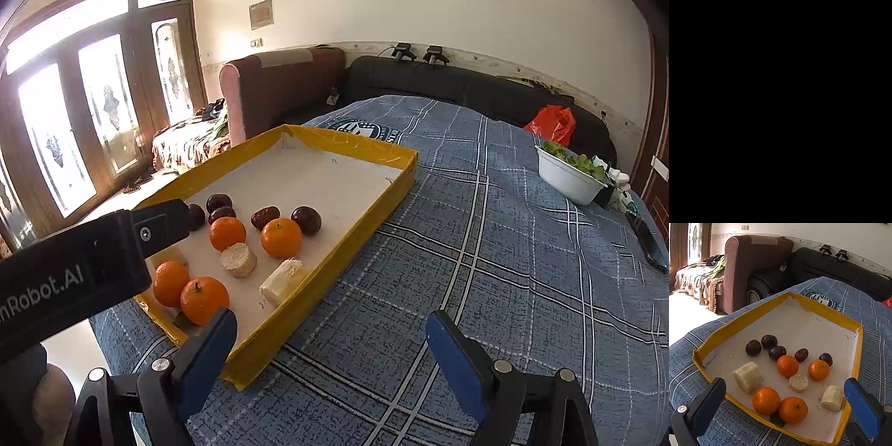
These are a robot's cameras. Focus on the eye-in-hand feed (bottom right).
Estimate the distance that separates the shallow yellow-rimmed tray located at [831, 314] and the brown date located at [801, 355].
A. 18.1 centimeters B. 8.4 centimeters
A. 18.1 centimeters
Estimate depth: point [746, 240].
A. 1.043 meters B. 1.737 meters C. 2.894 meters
A. 1.043 meters
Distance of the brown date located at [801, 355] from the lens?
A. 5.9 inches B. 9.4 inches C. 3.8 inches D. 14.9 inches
B. 9.4 inches
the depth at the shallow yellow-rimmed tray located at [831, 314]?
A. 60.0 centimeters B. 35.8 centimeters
B. 35.8 centimeters
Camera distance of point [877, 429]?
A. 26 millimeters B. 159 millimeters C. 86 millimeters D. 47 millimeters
D. 47 millimeters
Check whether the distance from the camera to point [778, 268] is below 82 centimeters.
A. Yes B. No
B. No
